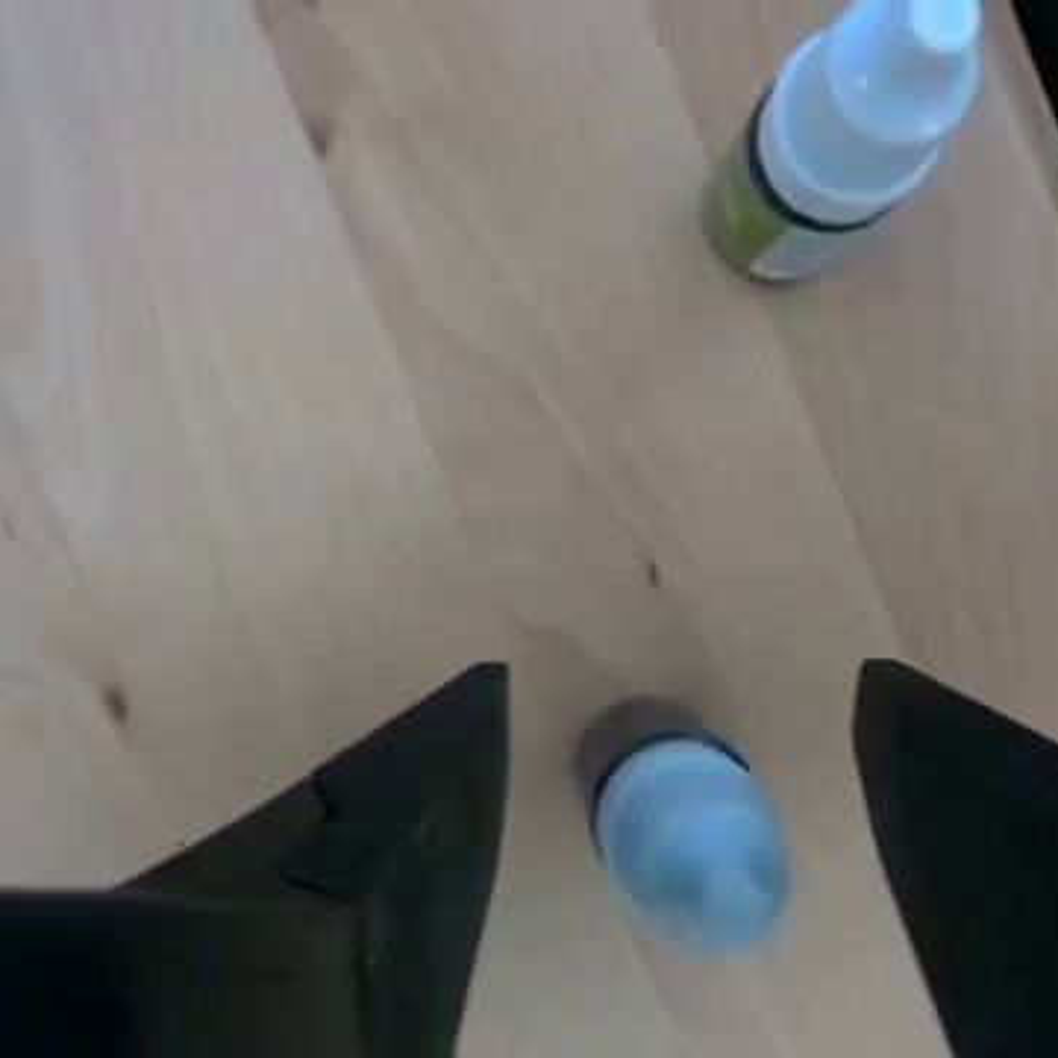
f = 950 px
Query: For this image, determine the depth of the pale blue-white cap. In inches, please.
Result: 3.7 inches.
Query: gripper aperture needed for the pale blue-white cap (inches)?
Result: 0.9 inches.
